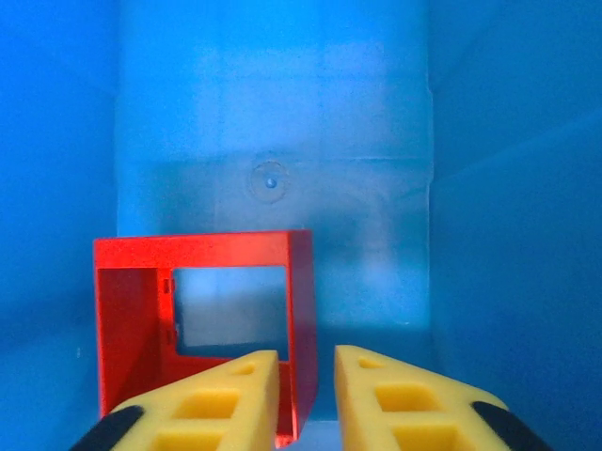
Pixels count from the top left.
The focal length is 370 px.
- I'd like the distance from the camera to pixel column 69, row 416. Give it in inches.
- 4.7 inches
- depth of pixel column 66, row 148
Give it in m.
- 0.119 meters
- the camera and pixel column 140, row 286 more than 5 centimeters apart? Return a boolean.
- true
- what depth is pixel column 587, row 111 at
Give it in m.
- 0.063 meters
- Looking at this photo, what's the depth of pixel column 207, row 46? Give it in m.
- 0.148 meters
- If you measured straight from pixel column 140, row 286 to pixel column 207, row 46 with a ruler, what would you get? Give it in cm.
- 9.8 centimeters
